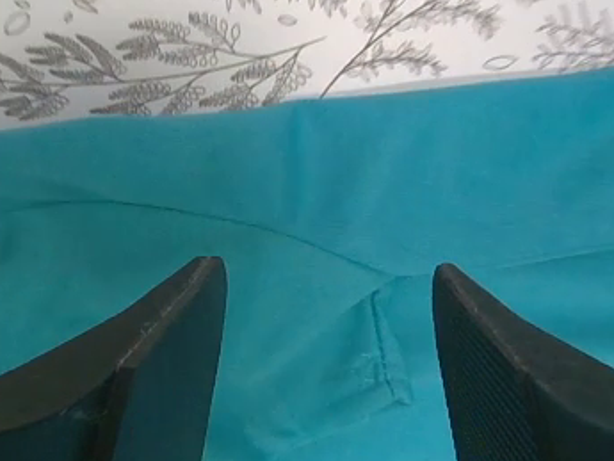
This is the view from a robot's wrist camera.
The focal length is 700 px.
- Between the spot at 36,4 and the spot at 353,82, how far is it? Report lengths in cm.
- 10.3 cm
- Which of the spot at 145,444 and the spot at 40,282 is at the front, depth-wise?
- the spot at 145,444
- How far away from the viewer does the spot at 500,214 sit? Report lengths in cm.
- 24.2 cm
- Depth of the spot at 45,161 from the viewer? Report lengths in cm.
- 22.2 cm
- How far from the camera would you say the spot at 513,278 is? Report lengths in cm.
- 25.3 cm
- camera to the spot at 353,82 distance pls
Report lengths in cm.
- 23.3 cm
- What's the distance from my viewpoint to the spot at 36,4? Report lengths in cm.
- 21.4 cm
